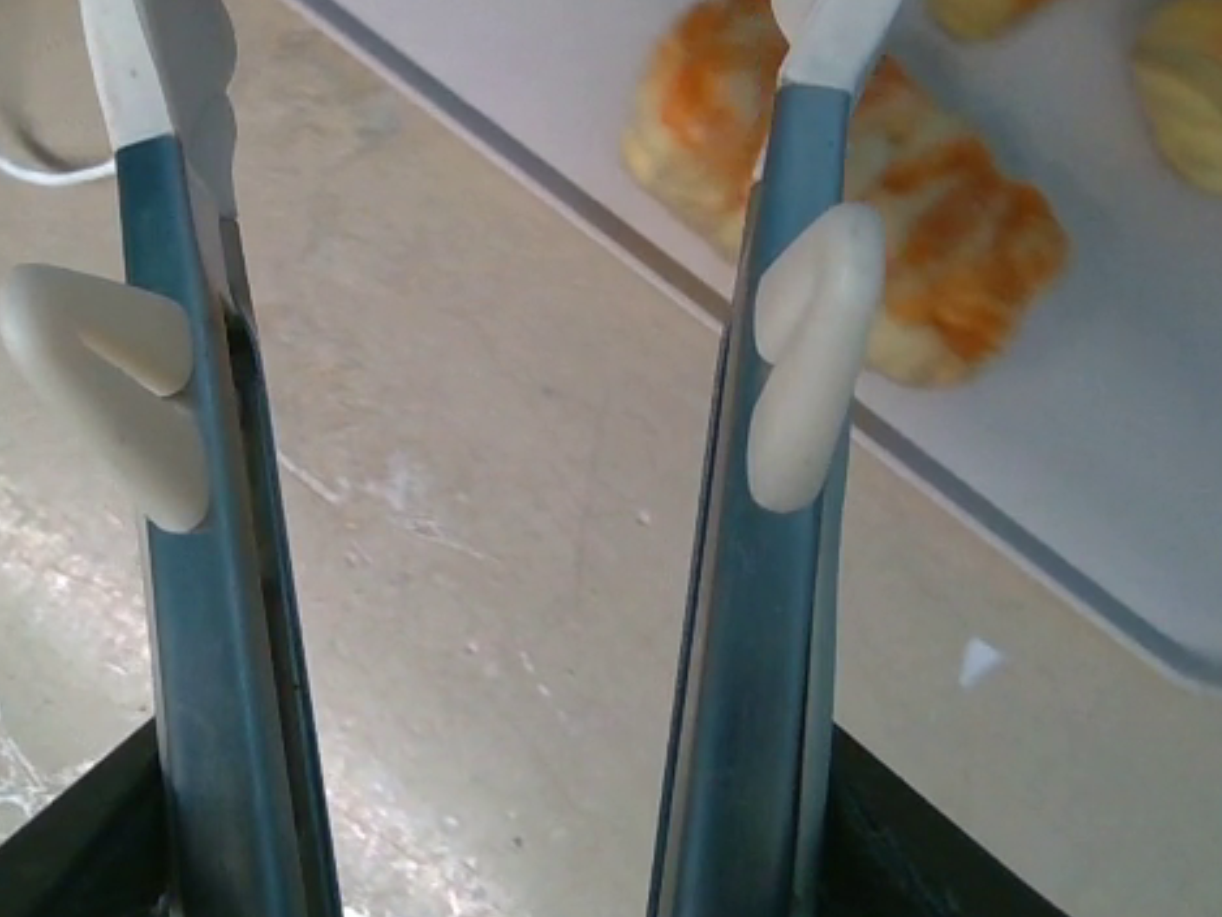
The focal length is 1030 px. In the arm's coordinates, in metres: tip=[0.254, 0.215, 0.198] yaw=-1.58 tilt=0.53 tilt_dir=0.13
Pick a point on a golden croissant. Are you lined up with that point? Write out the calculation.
Golden croissant: at (1218, 58)
Going straight down, the gripper lands at: (542, 547)
Error right in the image ≈ 0.161 m
Error up in the image ≈ 0.118 m
Image right, in the arm's axes = (cos(yaw), sin(yaw)) = (cos(-1.58), sin(-1.58)) = (-0.009, -1.000)
Image up, in the arm's axes = (-sin(yaw), cos(yaw)) = (1.000, -0.009)
Move = error right × image right + error up × image up = 0.161 × (-0.009, -1.000) + 0.118 × (1.000, -0.009) = (0.117, -0.162) m
Target = tip + move = (0.254, 0.215) + (0.117, -0.162) = (0.371, 0.053) m
Distance to move = √(0.117² + (-0.162)²) = 0.200 m
Lined up (within 0.02 m)? 0.200 ≥ 0.02, so no
